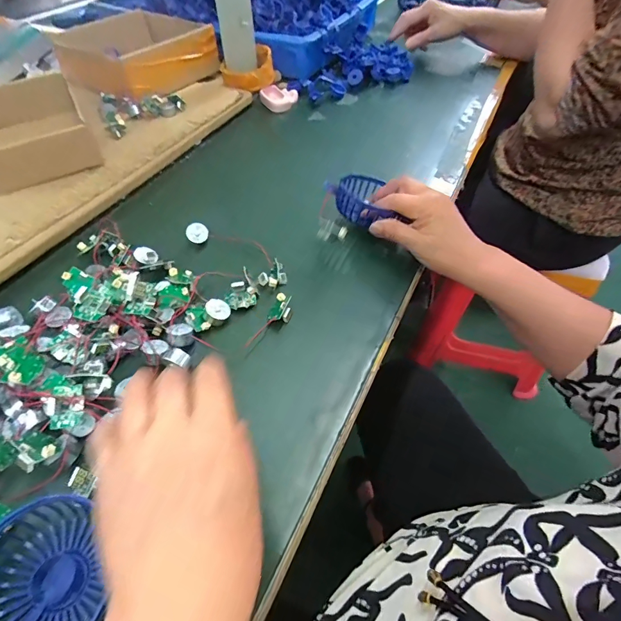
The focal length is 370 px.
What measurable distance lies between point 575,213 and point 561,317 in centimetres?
34.5

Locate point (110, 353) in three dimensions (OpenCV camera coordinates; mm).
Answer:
(-178, 39, 332)

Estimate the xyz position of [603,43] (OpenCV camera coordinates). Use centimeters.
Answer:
(34.4, -31.4, 44.0)

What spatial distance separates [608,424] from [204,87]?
721 millimetres

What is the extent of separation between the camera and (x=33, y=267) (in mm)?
419

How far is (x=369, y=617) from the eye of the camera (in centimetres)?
33.4

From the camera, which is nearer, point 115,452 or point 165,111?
point 115,452

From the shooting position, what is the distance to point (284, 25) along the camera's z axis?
0.657m

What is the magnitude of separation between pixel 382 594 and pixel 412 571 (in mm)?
38

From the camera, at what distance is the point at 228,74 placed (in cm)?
62.5

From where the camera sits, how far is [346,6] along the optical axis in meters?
0.697

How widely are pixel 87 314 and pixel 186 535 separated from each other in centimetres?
22.0

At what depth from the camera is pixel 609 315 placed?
1.186ft

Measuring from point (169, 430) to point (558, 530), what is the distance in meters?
0.261

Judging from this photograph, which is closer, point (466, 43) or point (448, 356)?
point (466, 43)

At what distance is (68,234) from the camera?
0.433m

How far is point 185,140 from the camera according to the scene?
536 millimetres

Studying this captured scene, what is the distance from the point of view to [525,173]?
25.65 inches

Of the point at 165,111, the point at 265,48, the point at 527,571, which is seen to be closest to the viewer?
the point at 527,571

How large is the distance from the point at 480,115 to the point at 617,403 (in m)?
0.492

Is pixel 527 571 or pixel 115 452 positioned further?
pixel 527 571

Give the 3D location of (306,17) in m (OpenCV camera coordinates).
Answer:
(-0.006, -0.528, 0.672)

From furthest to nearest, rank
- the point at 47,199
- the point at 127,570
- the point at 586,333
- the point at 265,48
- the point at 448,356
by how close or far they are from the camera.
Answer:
the point at 448,356 → the point at 265,48 → the point at 47,199 → the point at 586,333 → the point at 127,570
